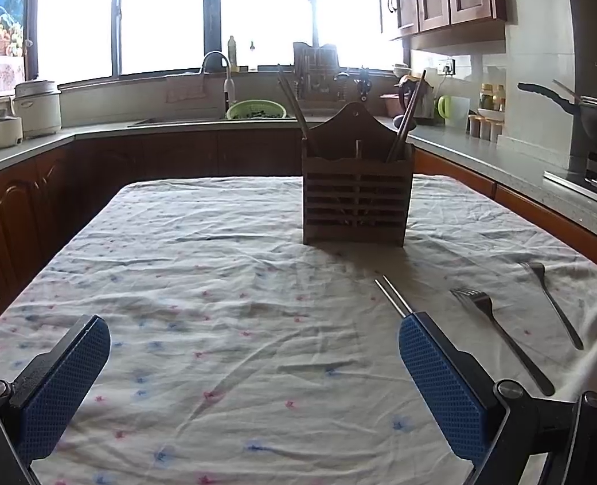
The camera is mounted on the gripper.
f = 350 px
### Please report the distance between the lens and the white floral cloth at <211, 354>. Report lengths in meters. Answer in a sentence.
The distance between the lens and the white floral cloth at <211, 354> is 0.271 m.

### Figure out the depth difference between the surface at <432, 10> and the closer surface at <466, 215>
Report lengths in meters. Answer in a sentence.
The camera's distance to the surface at <432, 10> is greater than its distance to the surface at <466, 215> by 0.698 m.

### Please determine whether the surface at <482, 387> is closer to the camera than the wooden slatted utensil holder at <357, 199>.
yes

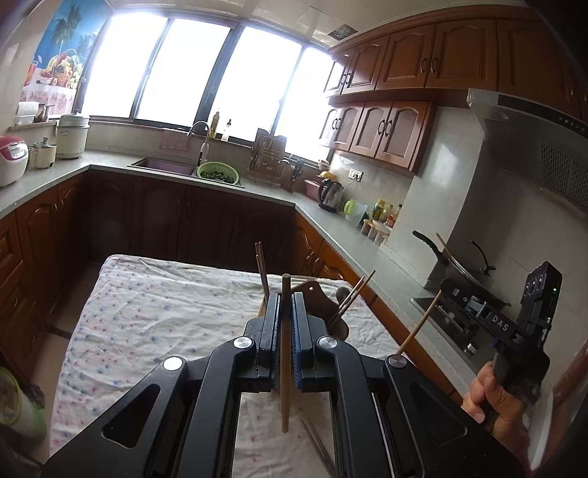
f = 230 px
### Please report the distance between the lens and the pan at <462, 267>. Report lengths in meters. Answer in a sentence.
The distance between the lens and the pan at <462, 267> is 0.583 m.

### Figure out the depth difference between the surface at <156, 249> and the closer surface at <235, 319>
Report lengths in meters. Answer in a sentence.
The camera's distance to the surface at <156, 249> is greater than its distance to the surface at <235, 319> by 0.893 m.

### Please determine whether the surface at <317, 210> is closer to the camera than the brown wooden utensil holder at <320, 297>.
no

